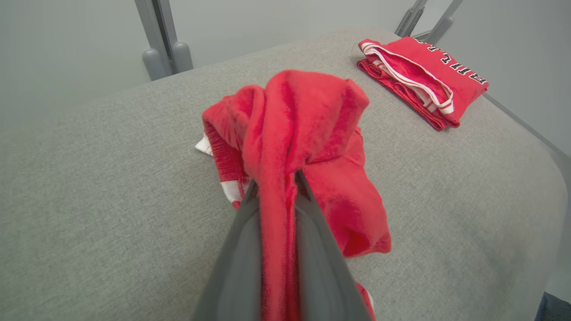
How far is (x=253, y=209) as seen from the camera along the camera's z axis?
0.073 metres

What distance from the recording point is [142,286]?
0.517 ft

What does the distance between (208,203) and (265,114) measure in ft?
0.463

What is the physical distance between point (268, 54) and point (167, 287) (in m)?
0.338

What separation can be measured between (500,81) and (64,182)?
113.4 centimetres

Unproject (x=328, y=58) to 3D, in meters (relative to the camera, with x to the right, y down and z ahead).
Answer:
(0.072, -0.158, 0.362)

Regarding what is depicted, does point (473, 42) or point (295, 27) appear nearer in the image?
point (295, 27)

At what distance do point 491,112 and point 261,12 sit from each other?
56.1cm

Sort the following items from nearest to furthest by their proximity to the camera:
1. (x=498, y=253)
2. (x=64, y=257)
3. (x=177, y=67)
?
(x=64, y=257), (x=498, y=253), (x=177, y=67)

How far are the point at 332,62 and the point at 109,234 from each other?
0.357 metres

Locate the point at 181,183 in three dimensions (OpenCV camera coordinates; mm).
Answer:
(-97, 27, 205)

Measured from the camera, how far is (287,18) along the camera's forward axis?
64.0 centimetres

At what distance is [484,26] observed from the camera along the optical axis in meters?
0.727

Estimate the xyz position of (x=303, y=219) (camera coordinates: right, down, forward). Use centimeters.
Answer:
(0.6, 2.1, 7.0)

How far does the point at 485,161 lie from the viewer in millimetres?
290

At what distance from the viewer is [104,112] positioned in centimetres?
25.1

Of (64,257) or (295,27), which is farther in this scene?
(295,27)

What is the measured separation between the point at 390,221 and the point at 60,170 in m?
0.323

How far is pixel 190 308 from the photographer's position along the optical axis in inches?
6.10

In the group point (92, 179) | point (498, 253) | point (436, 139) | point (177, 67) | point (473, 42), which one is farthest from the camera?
point (473, 42)

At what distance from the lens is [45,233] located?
0.548 ft

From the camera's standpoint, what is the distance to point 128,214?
0.602 ft

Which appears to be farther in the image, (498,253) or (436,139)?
(436,139)
